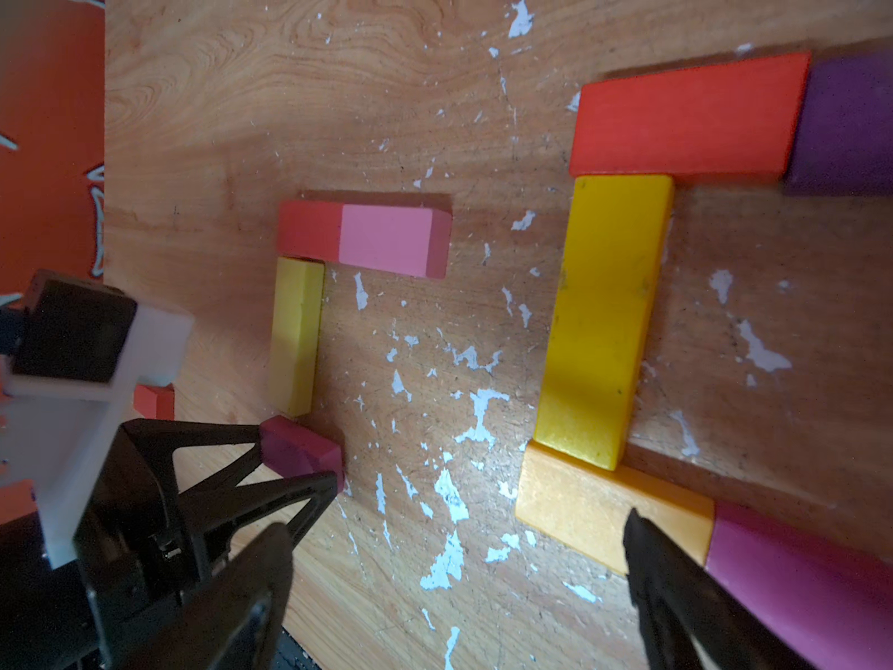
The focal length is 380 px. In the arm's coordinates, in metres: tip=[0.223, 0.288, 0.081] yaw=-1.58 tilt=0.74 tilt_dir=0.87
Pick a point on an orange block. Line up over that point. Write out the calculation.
Orange block: at (572, 505)
Where the gripper would land: (542, 473)
Offset right in the image ≈ 0.011 m
Offset up in the image ≈ -0.009 m
Image right, in the arm's axes = (cos(yaw), sin(yaw)) = (cos(-1.58), sin(-1.58)) = (-0.009, -1.000)
Image up, in the arm's axes = (-sin(yaw), cos(yaw)) = (1.000, -0.009)
Move = offset right * image right + offset up * image up = 0.011 * (-0.009, -1.000) + (-0.009) * (1.000, -0.009) = (-0.009, -0.011) m
New position = tip + move = (0.223, 0.288) + (-0.009, -0.011) = (0.214, 0.277) m
Distance to move = sqrt((-0.009)^2 + (-0.011)^2) = 0.014 m
Lined up before the move (within 0.02 m)? 0.014 < 0.02, so yes
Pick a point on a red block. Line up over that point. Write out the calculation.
Red block: at (688, 115)
Where the gripper would land: (542, 473)
Offset right in the image ≈ 0.044 m
Offset up in the image ≈ 0.108 m
Image right, in the arm's axes = (cos(yaw), sin(yaw)) = (cos(-1.58), sin(-1.58)) = (-0.009, -1.000)
Image up, in the arm's axes = (-sin(yaw), cos(yaw)) = (1.000, -0.009)
Move = offset right * image right + offset up * image up = 0.044 * (-0.009, -1.000) + 0.108 * (1.000, -0.009) = (0.108, -0.045) m
New position = tip + move = (0.223, 0.288) + (0.108, -0.045) = (0.331, 0.243) m
Distance to move = sqrt(0.108^2 + (-0.045)^2) = 0.117 m
Lined up before the move (within 0.02 m)? 0.117 >= 0.02, so no
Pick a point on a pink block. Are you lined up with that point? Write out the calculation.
Pink block: at (386, 240)
Where the gripper would land: (542, 473)
Offset right in the image ≈ -0.079 m
Offset up in the image ≈ 0.087 m
Image right, in the arm's axes = (cos(yaw), sin(yaw)) = (cos(-1.58), sin(-1.58)) = (-0.009, -1.000)
Image up, in the arm's axes = (-sin(yaw), cos(yaw)) = (1.000, -0.009)
Move = offset right * image right + offset up * image up = -0.079 * (-0.009, -1.000) + 0.087 * (1.000, -0.009) = (0.088, 0.078) m
New position = tip + move = (0.223, 0.288) + (0.088, 0.078) = (0.311, 0.366) m
Distance to move = sqrt(0.088^2 + 0.078^2) = 0.118 m
Lined up (within 0.02 m)? 0.118 >= 0.02, so no
